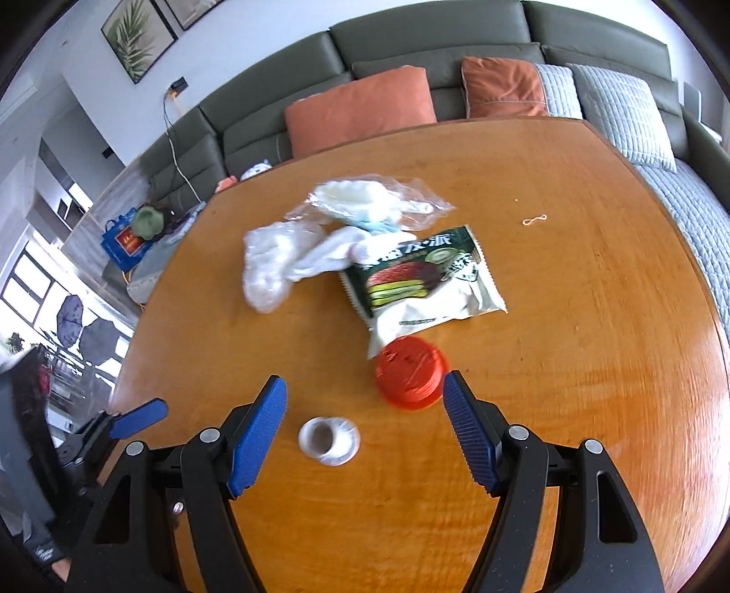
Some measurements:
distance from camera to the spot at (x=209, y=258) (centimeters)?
36

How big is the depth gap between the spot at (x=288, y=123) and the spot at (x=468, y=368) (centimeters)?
70

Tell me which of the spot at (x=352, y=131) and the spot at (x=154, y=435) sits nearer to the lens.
spot at (x=154, y=435)

